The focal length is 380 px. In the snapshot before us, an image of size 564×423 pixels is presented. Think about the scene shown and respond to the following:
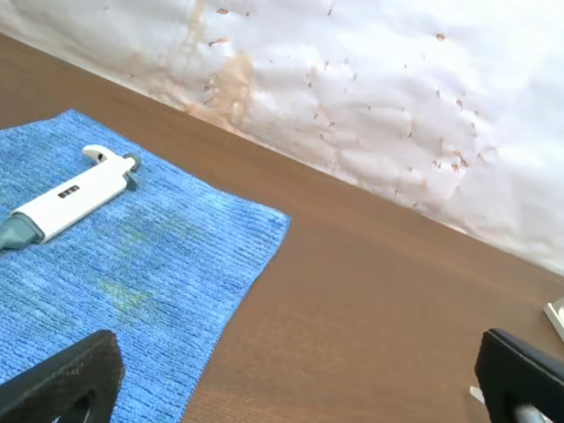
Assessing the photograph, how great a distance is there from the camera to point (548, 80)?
52.9 centimetres

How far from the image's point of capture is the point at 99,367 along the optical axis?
3.59 inches

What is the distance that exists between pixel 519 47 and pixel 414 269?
341 mm

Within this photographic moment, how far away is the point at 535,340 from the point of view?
0.457 meters

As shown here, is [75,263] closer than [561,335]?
Yes

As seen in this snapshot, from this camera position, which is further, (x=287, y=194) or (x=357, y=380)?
(x=287, y=194)

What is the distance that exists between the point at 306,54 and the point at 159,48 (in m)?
0.216

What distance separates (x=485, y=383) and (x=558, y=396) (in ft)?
0.082

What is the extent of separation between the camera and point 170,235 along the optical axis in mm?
358

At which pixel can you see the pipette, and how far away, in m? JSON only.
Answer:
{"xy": [65, 206], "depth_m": 0.314}

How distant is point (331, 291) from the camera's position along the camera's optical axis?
38.6cm

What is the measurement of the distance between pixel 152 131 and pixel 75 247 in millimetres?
248

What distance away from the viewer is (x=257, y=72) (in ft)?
1.852

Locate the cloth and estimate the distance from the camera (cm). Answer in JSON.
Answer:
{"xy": [146, 276], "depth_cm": 30.8}

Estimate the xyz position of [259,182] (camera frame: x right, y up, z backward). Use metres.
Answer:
(-0.030, 0.038, -0.509)

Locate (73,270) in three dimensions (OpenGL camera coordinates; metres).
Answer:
(-0.156, -0.044, -0.287)

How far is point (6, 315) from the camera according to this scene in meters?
0.241

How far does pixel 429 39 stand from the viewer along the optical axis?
0.521 metres

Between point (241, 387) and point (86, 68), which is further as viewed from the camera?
point (86, 68)
